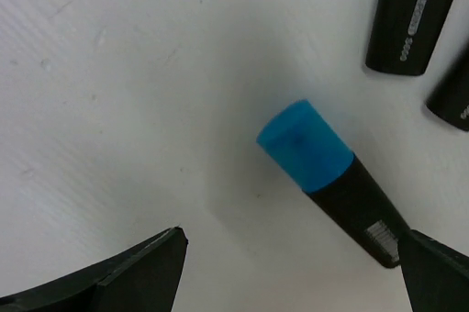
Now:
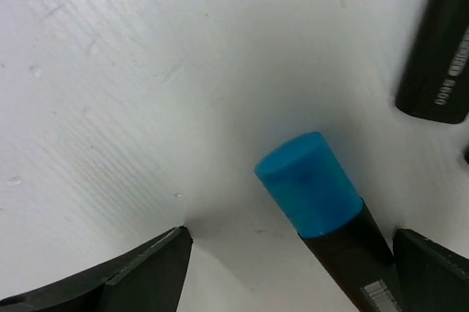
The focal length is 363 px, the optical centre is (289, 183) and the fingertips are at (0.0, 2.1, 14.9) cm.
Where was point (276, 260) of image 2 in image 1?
[276, 220]
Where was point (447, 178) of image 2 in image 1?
[414, 127]
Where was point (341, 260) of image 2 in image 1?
[344, 205]
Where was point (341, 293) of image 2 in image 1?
[346, 237]
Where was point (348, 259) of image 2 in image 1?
[350, 204]
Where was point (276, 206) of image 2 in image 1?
[279, 168]
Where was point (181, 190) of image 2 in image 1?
[186, 165]
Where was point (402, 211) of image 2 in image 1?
[380, 161]
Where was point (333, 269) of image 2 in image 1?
[337, 215]
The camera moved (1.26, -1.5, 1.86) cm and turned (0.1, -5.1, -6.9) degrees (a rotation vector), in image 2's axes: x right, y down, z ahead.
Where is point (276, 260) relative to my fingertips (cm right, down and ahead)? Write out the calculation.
Same point in image 1: (276, 220)
Lens distortion: small
Without the rotation = (276, 220) rotated by (-0.1, 5.1, 6.9) degrees = (304, 221)
Shift in y = 221 - 260 = -39 px
Pixels from centre = 221 - 183 = 38 px
Depth = (focal length · move down - pixels from centre · move ahead) / shift = (363 · (-1.5) - 38 · 1.86) / (-39) = (-544.5 - 70.68) / (-39) = -615.18 / (-39) = 15.8 cm
Right of the camera = (x - centre x) · depth / focal length = (276 - 289) · 15.8 / 363 = -0.6 cm
Down from the camera = (y - centre y) · depth / focal length = (260 - 183) · 15.8 / 363 = 3.4 cm
From the fingertips = (right, down, depth) - fingertips = (-0.6, 3.4, 15.8) - (0.0, 2.1, 14.9) = (-0.6, 1.3, 0.9) cm
Between the fingers? maybe
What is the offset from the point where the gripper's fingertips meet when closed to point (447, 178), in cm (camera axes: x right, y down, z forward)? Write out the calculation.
Same point in image 1: (414, 127)
Lens distortion: small
Without the rotation = (414, 127) rotated by (-0.1, 5.1, 6.9) degrees = (457, 144)
Shift in y = 144 - 178 = -34 px
Pixels from centre = 144 - 183 = -39 px
Depth = (focal length · move down - pixels from centre · move ahead) / shift = (363 · (-1.5) - (-39) · 1.86) / (-34) = (-544.5 - (-72.54)) / (-34) = -471.96 / (-34) = 13.9 cm
Right of the camera = (x - centre x) · depth / focal length = (447 - 289) · 13.9 / 363 = 6.1 cm
Down from the camera = (y - centre y) · depth / focal length = (178 - 183) · 13.9 / 363 = -0.2 cm
From the fingertips = (right, down, depth) - fingertips = (6.1, -0.2, 13.9) - (0.0, 2.1, 14.9) = (6.1, -2.3, -1.0) cm
Between the fingers? no
